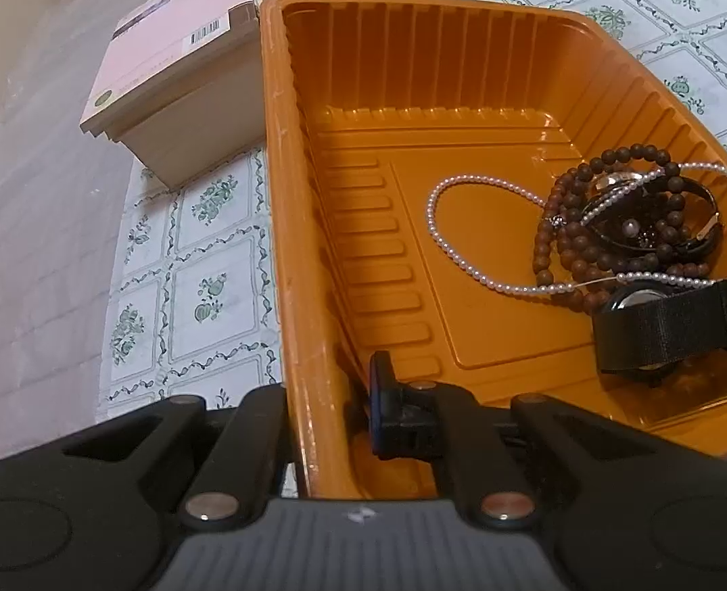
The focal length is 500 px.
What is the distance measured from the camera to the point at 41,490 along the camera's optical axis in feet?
0.189

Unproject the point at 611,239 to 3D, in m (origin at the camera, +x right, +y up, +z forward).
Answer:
(0.114, 0.024, 0.211)

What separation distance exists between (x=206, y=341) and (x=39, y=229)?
1.202ft

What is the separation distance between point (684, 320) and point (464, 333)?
0.284 ft

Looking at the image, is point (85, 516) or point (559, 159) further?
point (559, 159)

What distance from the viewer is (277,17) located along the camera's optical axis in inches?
8.38

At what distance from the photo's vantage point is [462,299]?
20.8 cm

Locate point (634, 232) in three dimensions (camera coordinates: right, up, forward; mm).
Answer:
(124, 26, 205)

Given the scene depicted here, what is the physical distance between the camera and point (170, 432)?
0.258 ft

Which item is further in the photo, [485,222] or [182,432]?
[485,222]

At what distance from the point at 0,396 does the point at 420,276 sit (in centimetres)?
45.1

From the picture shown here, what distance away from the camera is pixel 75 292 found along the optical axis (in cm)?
42.3

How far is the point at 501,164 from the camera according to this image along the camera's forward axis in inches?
10.28

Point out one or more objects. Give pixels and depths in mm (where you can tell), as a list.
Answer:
- black-strapped watch [672,328]: 148 mm
- pearl necklace [481,276]
- brown bead string [560,216]
- orange tray [300,188]: 146 mm
- pink-topped box [178,75]: 338 mm
- dark bangle [652,227]

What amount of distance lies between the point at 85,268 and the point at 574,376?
434 millimetres

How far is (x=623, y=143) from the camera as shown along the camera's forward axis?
0.242 meters

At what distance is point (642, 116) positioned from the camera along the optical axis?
8.90 inches

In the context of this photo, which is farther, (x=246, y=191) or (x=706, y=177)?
(x=246, y=191)
